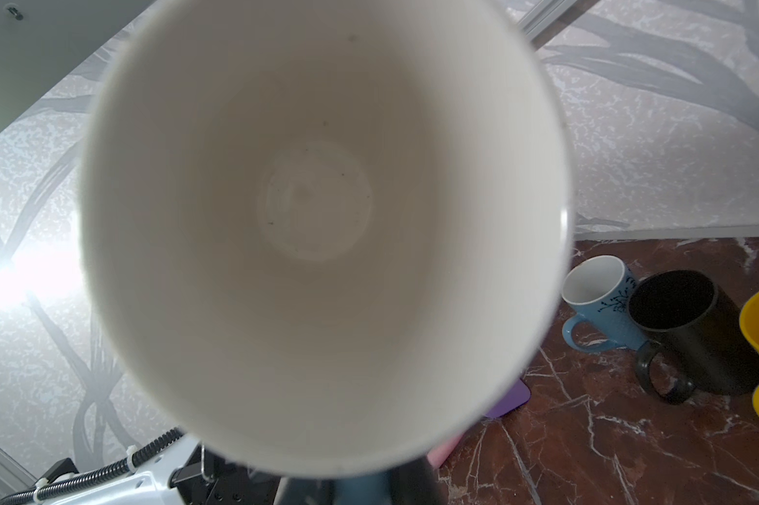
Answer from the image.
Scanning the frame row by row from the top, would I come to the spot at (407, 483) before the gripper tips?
No.
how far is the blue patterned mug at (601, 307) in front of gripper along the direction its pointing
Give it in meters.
About 0.260 m.
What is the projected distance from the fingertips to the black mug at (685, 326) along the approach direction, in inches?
Something like 7.0 in.
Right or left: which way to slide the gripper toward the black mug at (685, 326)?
The black mug at (685, 326)? right.
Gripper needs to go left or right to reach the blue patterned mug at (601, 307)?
I'm going with right.
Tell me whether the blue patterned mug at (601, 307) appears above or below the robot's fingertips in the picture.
The blue patterned mug at (601, 307) appears above the robot's fingertips in the picture.
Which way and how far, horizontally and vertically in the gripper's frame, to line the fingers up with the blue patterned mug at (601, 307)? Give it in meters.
Move 0.312 m to the right and 0.184 m down.
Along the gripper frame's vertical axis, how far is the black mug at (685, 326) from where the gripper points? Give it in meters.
For the arm to point straight at the black mug at (685, 326), its up/down shift in the end effector's frame is 0.137 m down.
